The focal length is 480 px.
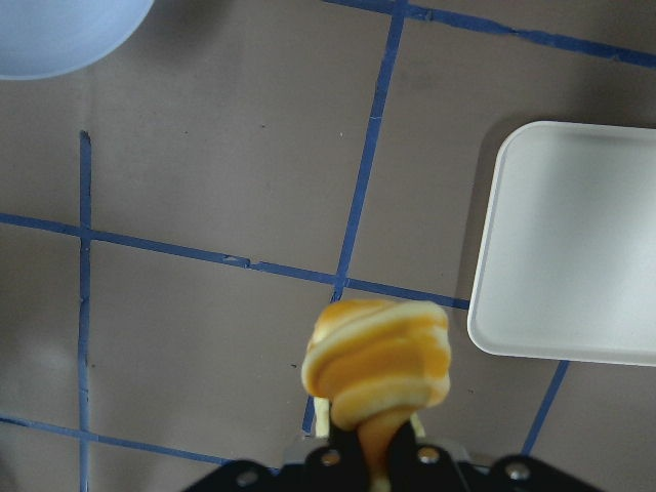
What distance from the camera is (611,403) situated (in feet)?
1.597

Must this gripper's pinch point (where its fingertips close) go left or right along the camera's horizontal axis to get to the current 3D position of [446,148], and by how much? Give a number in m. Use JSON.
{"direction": "right", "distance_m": 0.088}

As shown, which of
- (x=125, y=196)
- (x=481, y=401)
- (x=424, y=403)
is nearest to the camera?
(x=424, y=403)

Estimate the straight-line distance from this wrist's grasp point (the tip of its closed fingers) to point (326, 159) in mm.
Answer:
289

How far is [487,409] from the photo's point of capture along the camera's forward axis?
49.6cm

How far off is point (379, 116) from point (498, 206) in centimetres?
13.1

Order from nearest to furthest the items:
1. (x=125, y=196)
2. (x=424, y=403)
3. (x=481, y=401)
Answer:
(x=424, y=403)
(x=125, y=196)
(x=481, y=401)

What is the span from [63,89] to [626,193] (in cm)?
49.4

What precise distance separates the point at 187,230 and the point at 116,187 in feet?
0.240

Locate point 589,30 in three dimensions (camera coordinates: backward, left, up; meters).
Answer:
(-0.371, -0.203, 0.169)

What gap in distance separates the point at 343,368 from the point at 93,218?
39.1 centimetres

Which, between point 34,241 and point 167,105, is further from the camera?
point 34,241

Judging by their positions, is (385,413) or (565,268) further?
(565,268)

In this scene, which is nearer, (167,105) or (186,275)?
(167,105)

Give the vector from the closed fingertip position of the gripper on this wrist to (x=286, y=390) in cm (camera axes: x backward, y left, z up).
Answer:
(-34.0, 5.8, -9.3)

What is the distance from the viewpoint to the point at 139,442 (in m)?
0.533

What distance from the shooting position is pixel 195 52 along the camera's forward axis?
0.391m

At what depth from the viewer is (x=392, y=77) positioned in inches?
15.36

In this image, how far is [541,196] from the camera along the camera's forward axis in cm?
41.5

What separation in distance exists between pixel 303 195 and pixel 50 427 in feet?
1.304

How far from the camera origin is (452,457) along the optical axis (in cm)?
11.5

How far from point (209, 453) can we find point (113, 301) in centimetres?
20.4

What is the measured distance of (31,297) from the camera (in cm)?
47.7

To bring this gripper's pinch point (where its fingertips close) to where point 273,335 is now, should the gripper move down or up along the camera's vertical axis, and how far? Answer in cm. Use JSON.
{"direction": "down", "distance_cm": 3.2}

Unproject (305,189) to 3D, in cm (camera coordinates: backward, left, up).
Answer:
(-42.5, 2.2, 5.1)

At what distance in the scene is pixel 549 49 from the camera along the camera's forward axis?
14.84 inches

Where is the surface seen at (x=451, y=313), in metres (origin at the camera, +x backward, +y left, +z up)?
(-0.459, -0.117, -0.065)
